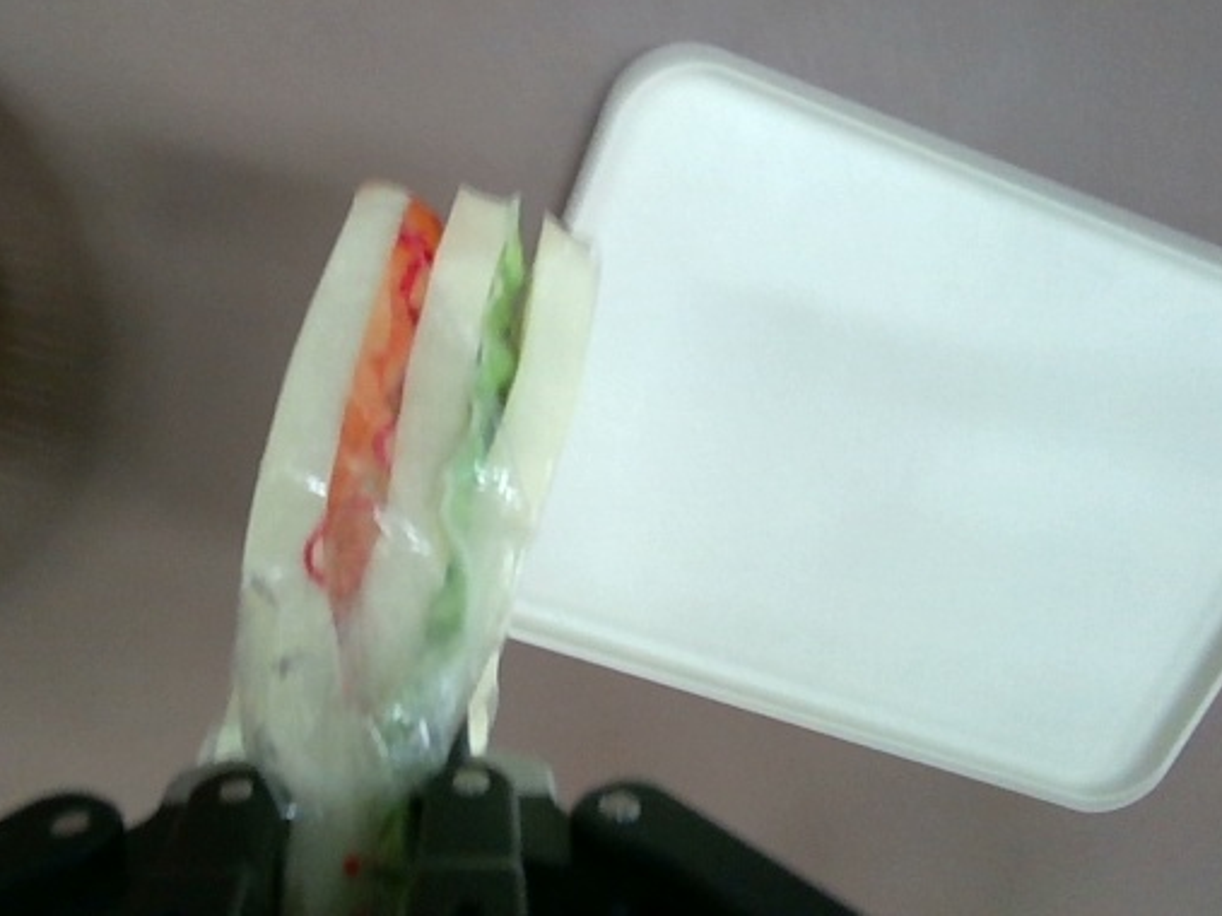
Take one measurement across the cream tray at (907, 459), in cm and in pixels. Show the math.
Physical span: about 27.7 cm
Opposite edges: (820, 729), (993, 162)
Span in the image = sqrt((993 - 820)^2 + (729 - 162)^2) = 593 px
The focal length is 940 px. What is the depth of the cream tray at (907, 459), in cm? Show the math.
Depth = focal length * physical span / span in the image = 940 * 27.7 / 593 = 43.9 cm
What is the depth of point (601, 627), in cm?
43.8
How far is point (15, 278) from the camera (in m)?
0.387
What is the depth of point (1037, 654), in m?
0.449
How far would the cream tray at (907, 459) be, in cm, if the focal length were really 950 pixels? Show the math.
Depth = focal length * physical span / span in the image = 950 * 27.7 / 593 = 44.4 cm
